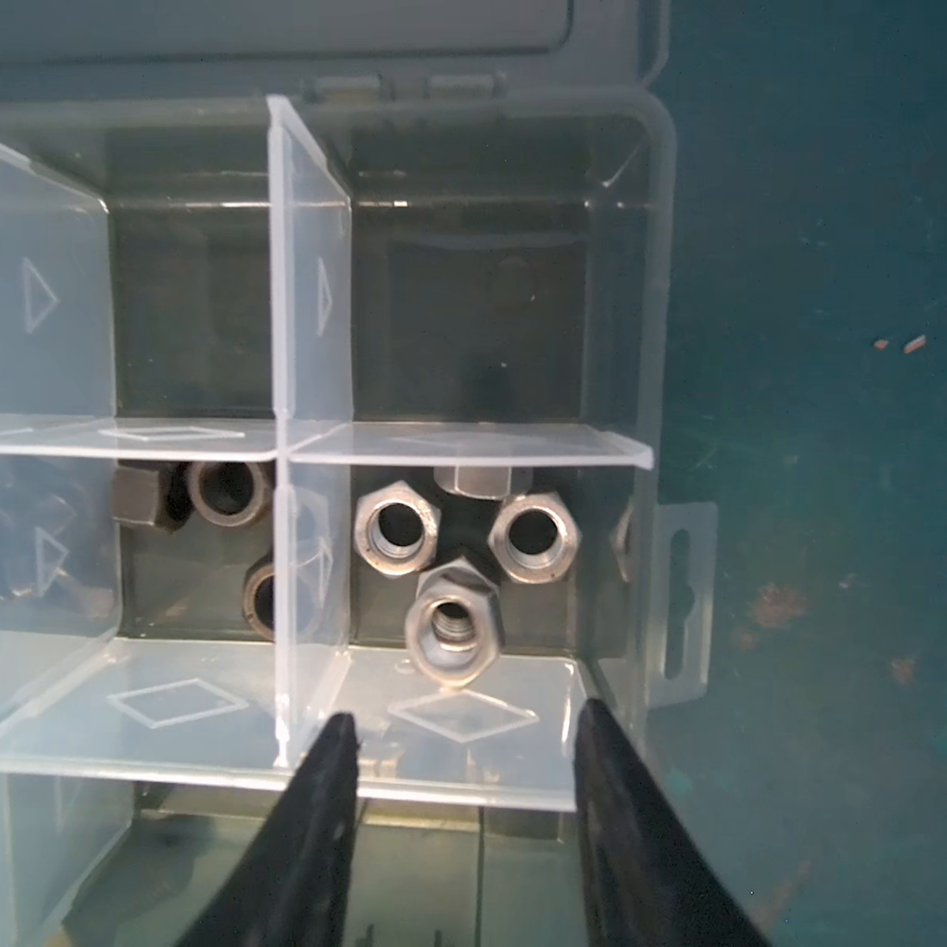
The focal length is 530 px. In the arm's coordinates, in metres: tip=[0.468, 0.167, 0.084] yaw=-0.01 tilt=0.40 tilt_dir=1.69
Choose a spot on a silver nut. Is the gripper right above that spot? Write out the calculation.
Silver nut: at (452, 626)
Going straight down, the gripper lands at: (470, 652)
Offset right in the picture ≈ -0.005 m
Offset up in the picture ≈ 0.004 m
Picture right, in the arm's axes = (cos(yaw), sin(yaw)) = (cos(-0.01), sin(-0.01)) = (1.000, -0.010)
Picture up, in the arm's axes = (-sin(yaw), cos(yaw)) = (0.010, 1.000)
Move = offset right · picture right + offset up · picture up = -0.005 · (1.000, -0.010) + 0.004 · (0.010, 1.000) = (-0.005, 0.004) m
New position = tip + move = (0.468, 0.167) + (-0.005, 0.004) = (0.463, 0.171) m
Length of the move = √((-0.005)² + 0.004²) = 0.006 m
Lined up (within 0.02 m)? 0.006 < 0.02, so yes
